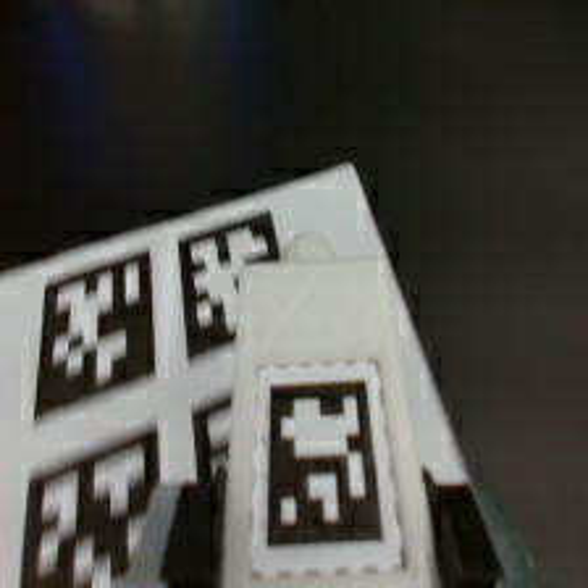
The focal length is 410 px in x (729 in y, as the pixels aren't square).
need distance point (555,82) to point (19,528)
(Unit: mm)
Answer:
318
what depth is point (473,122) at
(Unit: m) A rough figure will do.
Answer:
0.25
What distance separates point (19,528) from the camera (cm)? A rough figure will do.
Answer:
15
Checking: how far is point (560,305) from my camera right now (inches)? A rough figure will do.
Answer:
8
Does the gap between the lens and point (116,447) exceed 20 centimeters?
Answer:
no
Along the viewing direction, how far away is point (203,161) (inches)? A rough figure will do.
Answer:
9
